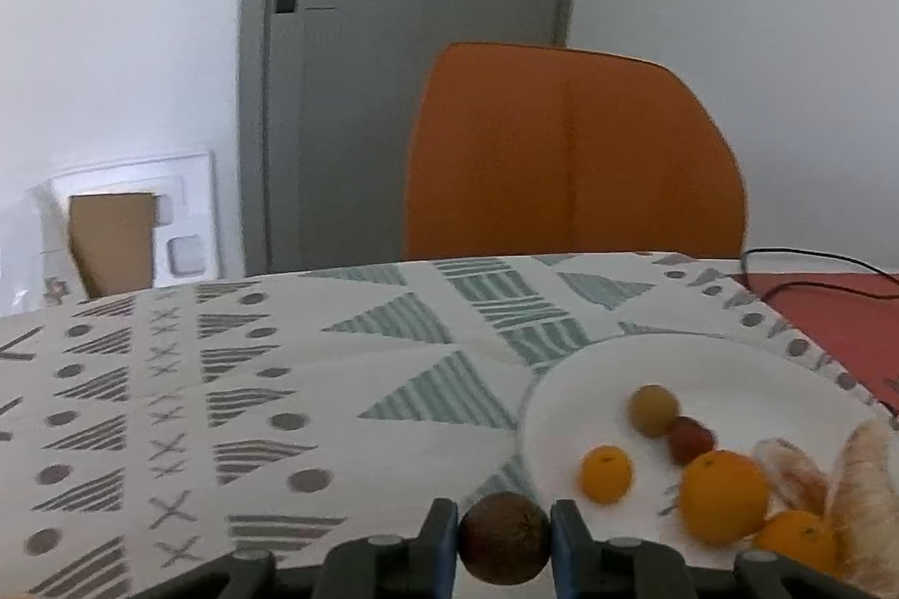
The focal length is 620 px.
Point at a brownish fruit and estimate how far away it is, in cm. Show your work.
Location: (506, 531)
Opposite edges: (504, 492), (504, 585)
Span in pixels = 585 - 492 = 93 px
Actual span ≈ 2.1 cm
Distance from the camera = focal length * actual span / span in pixels = 620 * 2.1 / 93 = 14.0 cm
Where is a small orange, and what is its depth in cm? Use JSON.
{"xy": [722, 490], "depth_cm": 24.5}
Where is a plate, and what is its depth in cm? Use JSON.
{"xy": [745, 393], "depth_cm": 33.1}
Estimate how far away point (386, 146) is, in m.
1.558
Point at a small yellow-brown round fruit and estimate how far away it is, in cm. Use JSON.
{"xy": [653, 408], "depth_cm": 30.8}
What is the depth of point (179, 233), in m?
1.427
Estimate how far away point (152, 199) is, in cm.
133.5
